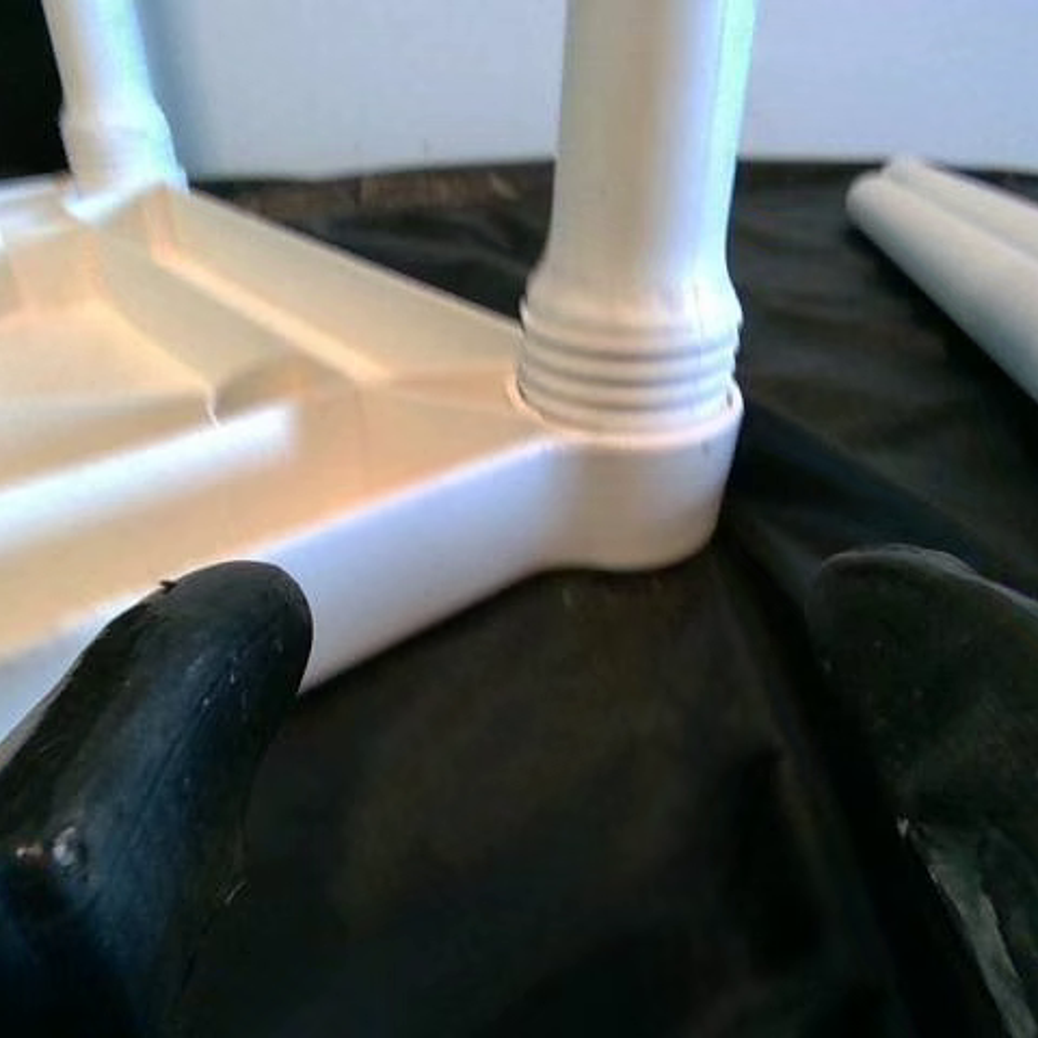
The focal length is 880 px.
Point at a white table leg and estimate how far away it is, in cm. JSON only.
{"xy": [645, 152], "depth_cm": 16.9}
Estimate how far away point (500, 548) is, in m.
0.193
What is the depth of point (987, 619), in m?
0.076
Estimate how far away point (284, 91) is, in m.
0.517
